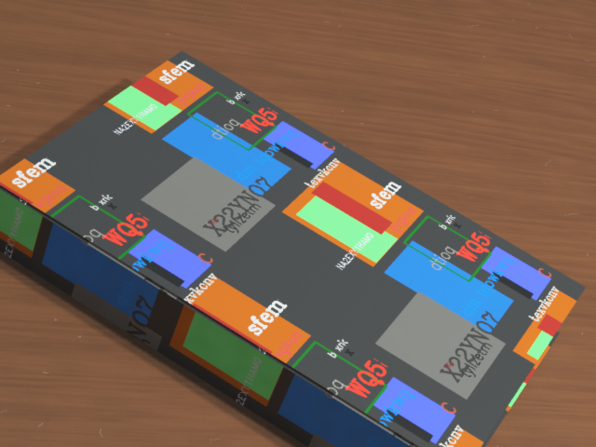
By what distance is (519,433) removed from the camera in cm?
59.3

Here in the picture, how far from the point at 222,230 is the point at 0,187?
0.083 m

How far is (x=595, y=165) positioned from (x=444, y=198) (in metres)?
0.103

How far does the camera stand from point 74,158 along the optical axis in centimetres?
59.2

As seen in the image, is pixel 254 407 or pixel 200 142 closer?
pixel 254 407

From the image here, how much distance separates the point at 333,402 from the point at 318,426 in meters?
0.013

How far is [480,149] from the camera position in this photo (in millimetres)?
739

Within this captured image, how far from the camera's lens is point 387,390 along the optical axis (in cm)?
54.7

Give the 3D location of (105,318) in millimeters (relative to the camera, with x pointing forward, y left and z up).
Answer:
(570, 70, -35)

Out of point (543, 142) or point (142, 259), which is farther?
point (543, 142)

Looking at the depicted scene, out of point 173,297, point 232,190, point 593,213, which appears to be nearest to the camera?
point 173,297

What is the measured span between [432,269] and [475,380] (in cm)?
5.9

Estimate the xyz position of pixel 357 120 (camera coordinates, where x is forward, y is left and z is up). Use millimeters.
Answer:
(725, -27, 48)

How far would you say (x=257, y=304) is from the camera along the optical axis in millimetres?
560

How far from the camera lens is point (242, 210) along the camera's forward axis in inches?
23.61

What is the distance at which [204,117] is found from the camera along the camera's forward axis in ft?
2.097

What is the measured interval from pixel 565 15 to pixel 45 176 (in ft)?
1.300

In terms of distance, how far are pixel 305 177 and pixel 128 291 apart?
0.343ft

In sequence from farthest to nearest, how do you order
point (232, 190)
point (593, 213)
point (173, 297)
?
1. point (593, 213)
2. point (232, 190)
3. point (173, 297)

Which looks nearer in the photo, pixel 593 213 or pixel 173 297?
pixel 173 297

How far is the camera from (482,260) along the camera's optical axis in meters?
0.624

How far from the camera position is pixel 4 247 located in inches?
22.77

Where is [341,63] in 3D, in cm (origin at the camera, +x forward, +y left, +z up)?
(75.9, -2.1, 7.8)
